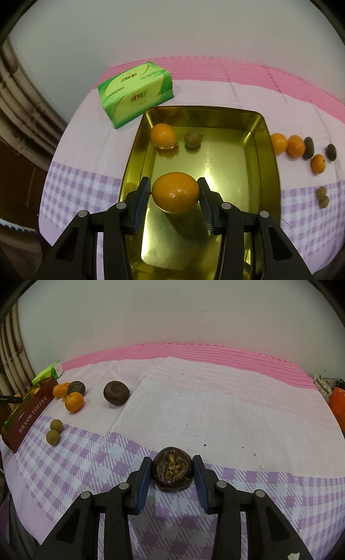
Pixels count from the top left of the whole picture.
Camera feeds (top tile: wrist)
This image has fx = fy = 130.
### gripper aperture needed for the small brown round fruit at (192, 139)? [cm] Reply in plain English.
Around 2.5 centimeters across.

### What's the z-distance of the small brown round fruit at (192, 139) from the camera? [cm] Reply in plain English.
Around 18.5 centimeters.

### Range to the green tissue pack at (136, 97)? [cm] Reply in plain English.
21.1 centimeters.

### Find the depth of the gold tin tray at (270, 151). [cm] Reply in plain English.
13.6 centimeters or so.

